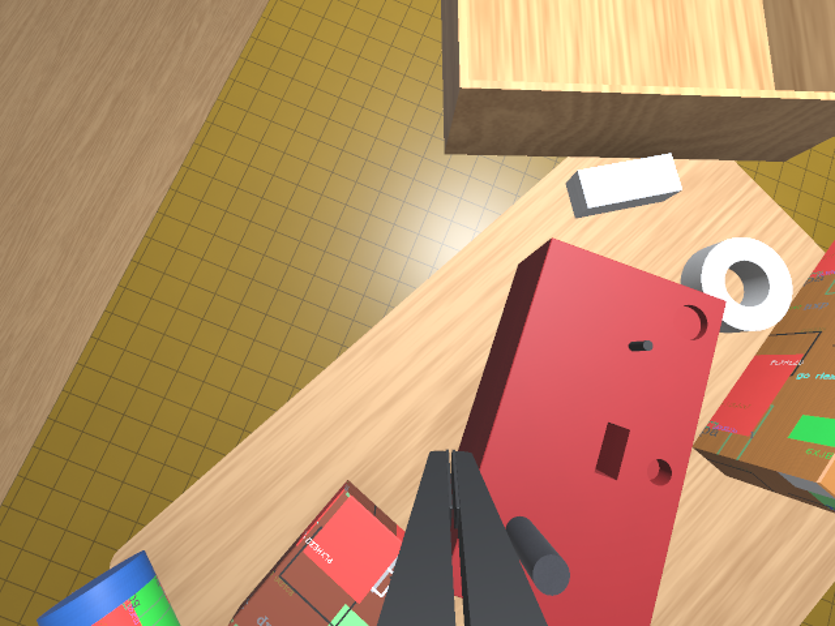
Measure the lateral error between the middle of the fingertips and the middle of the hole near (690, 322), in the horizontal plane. 15.3 centimeters
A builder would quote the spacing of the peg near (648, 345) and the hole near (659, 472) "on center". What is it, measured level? 6.6 centimeters
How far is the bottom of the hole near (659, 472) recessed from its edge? 1.0 centimeters
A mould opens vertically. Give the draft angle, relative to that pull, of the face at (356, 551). 90°
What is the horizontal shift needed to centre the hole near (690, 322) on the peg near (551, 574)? 14.5 centimeters
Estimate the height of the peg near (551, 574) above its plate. 3.8 centimeters
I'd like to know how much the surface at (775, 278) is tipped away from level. 1°
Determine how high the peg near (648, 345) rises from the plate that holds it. 1.2 centimeters
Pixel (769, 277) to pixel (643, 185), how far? 10.5 centimeters
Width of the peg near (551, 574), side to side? 1.5 centimeters
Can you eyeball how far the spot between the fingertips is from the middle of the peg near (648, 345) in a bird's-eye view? 11.7 centimeters
